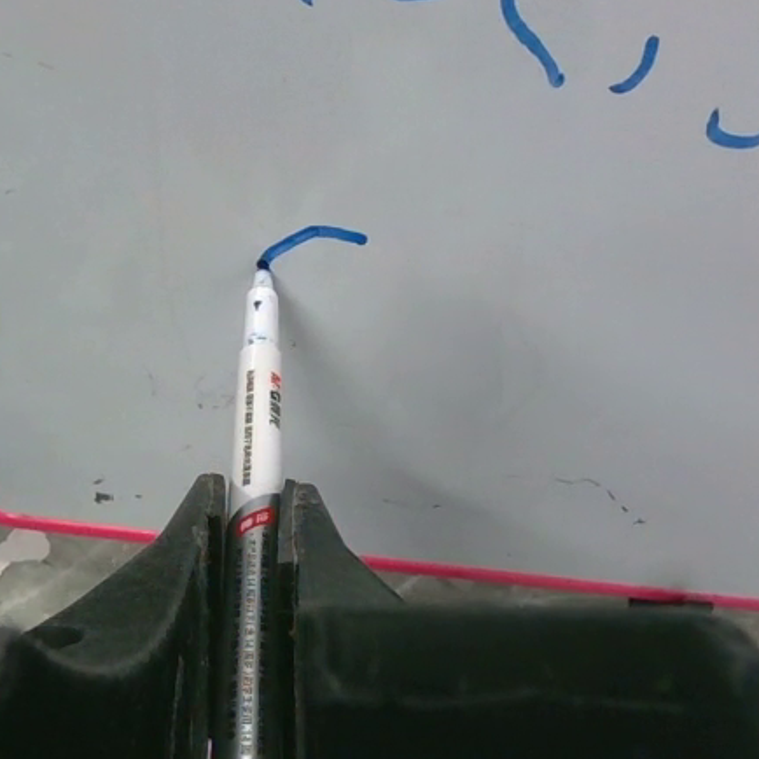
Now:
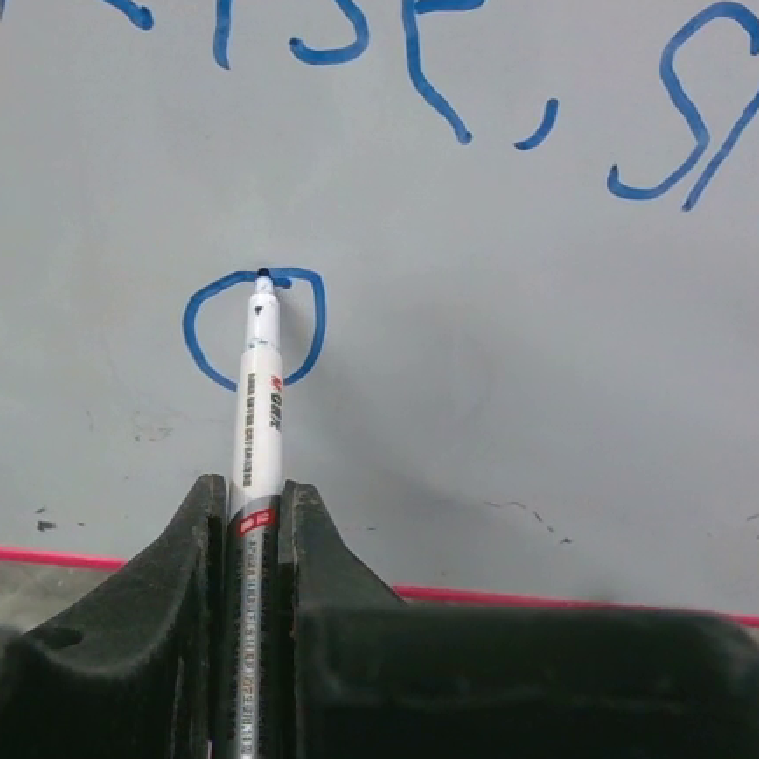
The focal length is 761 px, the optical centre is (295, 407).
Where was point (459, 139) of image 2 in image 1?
[550, 81]
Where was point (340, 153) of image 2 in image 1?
[424, 97]
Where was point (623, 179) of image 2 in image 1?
[724, 125]
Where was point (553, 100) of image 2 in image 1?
[654, 37]
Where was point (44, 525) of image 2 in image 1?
[101, 497]
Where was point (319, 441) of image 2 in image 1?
[387, 411]
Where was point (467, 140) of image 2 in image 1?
[559, 83]
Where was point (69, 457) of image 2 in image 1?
[129, 425]
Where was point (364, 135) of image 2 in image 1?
[451, 77]
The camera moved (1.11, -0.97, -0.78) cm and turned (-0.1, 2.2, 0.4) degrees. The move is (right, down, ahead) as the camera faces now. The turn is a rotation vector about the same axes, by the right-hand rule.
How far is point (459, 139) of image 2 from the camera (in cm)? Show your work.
Match in image 1: (550, 81)
Lens distortion: small
Without the rotation = (550, 81) rotated by (0.1, -2.2, -0.4) degrees = (516, 82)
Disparity in x = 516 - 459 = 57 px
Pixels from centre = 516 - 295 = 221 px
Depth = (focal length · move right - pixels from centre · move ahead) / disparity = (761 · 1.11 - 221 · (-0.78)) / 57 = (844.71 - (-172.38)) / 57 = 1017.09 / 57 = 17.8 cm
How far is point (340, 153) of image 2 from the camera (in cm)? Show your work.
Match in image 1: (424, 97)
Lens distortion: small
Without the rotation = (424, 97) rotated by (0.1, -2.2, -0.4) degrees = (392, 96)
Disparity in y = 96 - 153 = -57 px
Pixels from centre = 96 - 407 = -311 px
Depth = (focal length · move down - pixels from centre · move ahead) / disparity = (761 · (-0.97) - (-311) · (-0.78)) / (-57) = (-738.17 - 242.58) / (-57) = -980.75 / (-57) = 17.2 cm
